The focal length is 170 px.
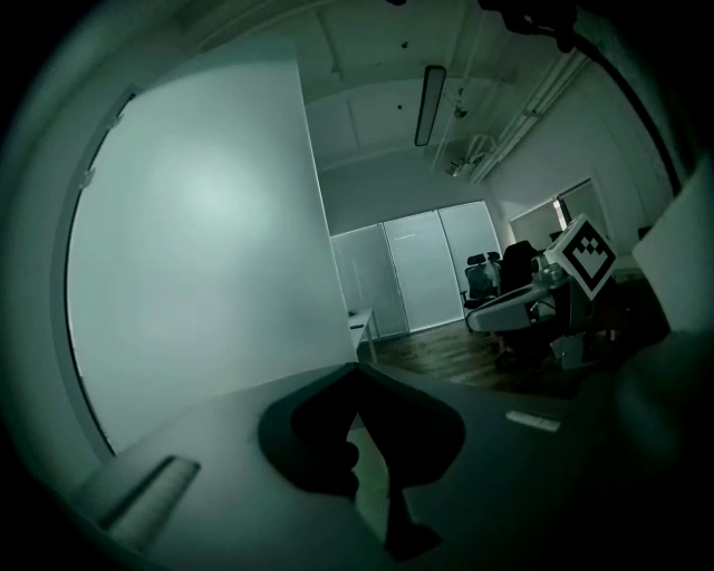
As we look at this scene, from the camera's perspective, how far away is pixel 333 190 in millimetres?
3201

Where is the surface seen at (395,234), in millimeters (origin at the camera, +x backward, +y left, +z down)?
(-3180, -745, -922)

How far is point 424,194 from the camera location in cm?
302.0

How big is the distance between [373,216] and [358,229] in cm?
37.3

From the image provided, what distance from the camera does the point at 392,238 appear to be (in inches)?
125.60

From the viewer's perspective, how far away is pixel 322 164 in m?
2.861

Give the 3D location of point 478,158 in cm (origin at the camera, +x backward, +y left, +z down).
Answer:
(-239.4, -232.5, -237.4)

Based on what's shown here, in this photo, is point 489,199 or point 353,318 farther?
point 489,199

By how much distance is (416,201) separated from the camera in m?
3.043

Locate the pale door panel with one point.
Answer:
(202, 244)

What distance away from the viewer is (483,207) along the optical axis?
2924mm

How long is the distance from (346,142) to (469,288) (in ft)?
11.552

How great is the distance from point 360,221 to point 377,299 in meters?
1.567

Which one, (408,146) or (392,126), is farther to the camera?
(408,146)

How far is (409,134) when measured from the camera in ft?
7.710

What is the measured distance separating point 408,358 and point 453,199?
3138mm

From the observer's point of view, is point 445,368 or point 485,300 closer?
point 445,368

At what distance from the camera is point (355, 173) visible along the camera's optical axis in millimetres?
3137
